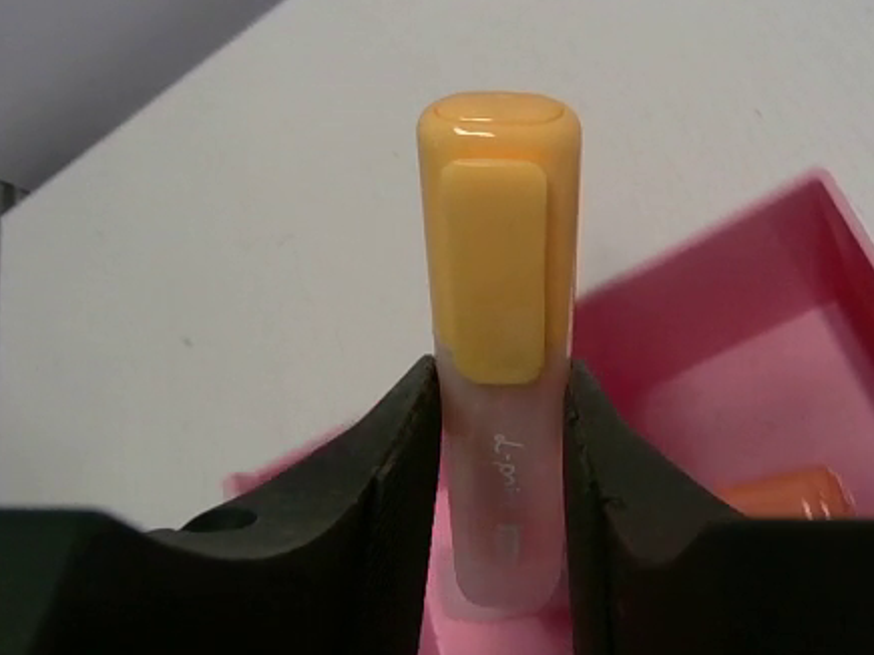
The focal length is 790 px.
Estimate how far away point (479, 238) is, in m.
0.113
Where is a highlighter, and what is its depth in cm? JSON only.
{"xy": [499, 149], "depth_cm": 10.7}
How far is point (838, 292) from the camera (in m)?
0.211
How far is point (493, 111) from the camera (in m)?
0.109
